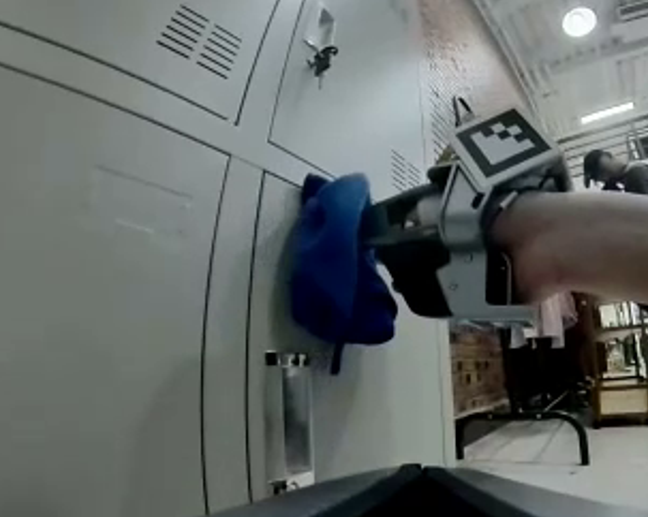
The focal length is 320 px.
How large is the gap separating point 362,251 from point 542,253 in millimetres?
136

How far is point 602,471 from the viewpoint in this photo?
52.9 cm

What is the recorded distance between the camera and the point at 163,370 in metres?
0.189

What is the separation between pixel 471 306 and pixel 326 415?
0.496ft

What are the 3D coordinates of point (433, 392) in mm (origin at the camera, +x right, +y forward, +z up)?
(128, 355, -164)

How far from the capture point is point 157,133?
22.8 cm

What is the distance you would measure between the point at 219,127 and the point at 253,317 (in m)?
0.152

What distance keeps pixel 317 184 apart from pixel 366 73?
25.5cm

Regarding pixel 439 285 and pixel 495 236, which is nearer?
pixel 495 236

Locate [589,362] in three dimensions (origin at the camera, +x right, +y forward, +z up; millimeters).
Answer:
(1352, 1232, -511)

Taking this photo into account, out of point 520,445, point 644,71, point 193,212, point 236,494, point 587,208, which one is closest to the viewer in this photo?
point 587,208

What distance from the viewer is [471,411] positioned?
1034mm

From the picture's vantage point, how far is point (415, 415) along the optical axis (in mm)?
322

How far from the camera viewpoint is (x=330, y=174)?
1.105 feet

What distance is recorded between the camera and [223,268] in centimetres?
23.6

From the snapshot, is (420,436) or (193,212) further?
(420,436)

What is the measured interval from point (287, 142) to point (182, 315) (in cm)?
18.3

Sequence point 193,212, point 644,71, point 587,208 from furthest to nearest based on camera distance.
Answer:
point 644,71 → point 193,212 → point 587,208

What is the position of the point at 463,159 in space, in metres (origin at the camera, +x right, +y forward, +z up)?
(0.092, 0.208, 0.072)

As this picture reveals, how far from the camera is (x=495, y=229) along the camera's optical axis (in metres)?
0.191

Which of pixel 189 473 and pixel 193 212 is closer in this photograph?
pixel 189 473

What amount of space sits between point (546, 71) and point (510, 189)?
180.41 inches

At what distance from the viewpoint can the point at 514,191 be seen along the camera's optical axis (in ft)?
0.610
